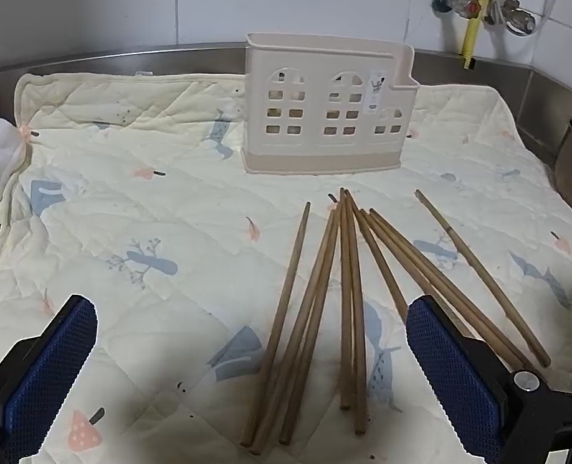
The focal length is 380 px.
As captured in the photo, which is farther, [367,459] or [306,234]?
[306,234]

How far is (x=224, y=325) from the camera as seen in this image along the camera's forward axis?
0.269 meters

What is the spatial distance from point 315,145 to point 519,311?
0.884 feet

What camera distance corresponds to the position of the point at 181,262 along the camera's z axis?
0.310 metres

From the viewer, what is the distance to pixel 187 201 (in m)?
0.370

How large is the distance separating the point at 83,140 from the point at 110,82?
0.260 ft

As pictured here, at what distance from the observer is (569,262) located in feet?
1.133

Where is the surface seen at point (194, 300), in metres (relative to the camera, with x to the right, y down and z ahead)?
(-0.068, 0.052, 0.283)

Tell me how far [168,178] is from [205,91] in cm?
12.3

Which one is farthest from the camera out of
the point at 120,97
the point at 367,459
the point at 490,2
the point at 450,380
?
the point at 490,2

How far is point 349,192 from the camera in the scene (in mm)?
406

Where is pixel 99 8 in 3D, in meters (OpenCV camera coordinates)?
(-0.223, -0.267, 0.365)

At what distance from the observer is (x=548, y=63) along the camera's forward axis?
56.2 centimetres

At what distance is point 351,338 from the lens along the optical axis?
26.7cm

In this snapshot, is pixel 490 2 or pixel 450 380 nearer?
pixel 450 380

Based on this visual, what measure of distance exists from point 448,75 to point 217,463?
59.9 centimetres

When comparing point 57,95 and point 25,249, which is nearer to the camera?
point 25,249

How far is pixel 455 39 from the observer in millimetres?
528

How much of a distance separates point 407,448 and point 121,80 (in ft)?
1.481

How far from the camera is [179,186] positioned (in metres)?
0.385

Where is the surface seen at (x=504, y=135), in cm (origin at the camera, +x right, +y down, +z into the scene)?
(38.4, -15.6, 57.6)

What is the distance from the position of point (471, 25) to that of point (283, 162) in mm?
409

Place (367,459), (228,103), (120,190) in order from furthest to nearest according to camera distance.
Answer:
(228,103) → (120,190) → (367,459)
